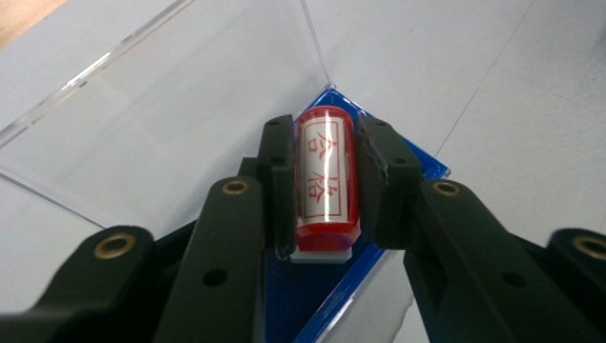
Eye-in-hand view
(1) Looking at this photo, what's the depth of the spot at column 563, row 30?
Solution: Approx. 21.9 cm.
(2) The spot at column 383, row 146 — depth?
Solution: Approx. 9.2 cm.
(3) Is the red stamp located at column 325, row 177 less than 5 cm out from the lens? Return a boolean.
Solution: False
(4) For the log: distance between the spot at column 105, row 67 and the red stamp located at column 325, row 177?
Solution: Approx. 20.4 cm.
